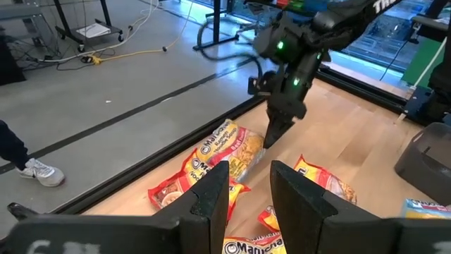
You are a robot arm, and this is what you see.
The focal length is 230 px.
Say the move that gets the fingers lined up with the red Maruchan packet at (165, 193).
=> Left: 0.117 metres / down: 0.179 metres.
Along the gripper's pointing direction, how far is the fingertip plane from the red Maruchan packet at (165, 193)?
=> About 0.228 metres.
